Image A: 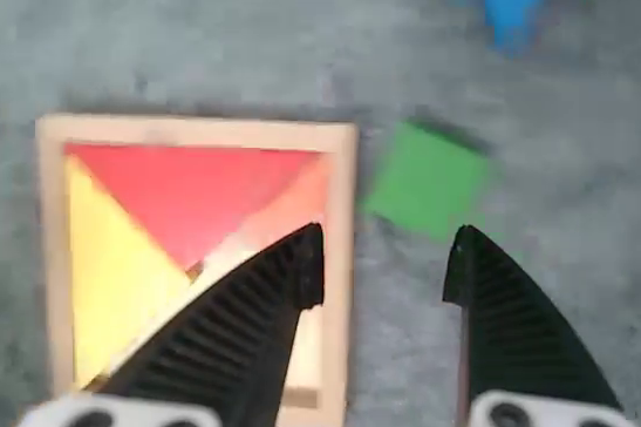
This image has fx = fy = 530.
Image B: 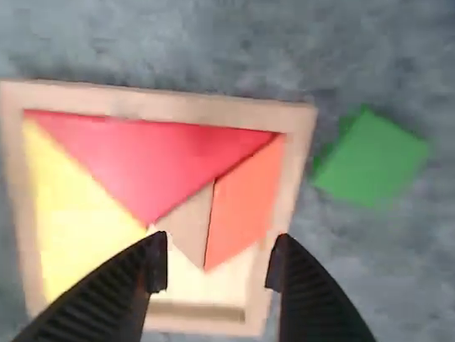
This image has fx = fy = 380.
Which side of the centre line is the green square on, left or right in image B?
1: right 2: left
1
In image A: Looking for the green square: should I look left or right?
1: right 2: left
1
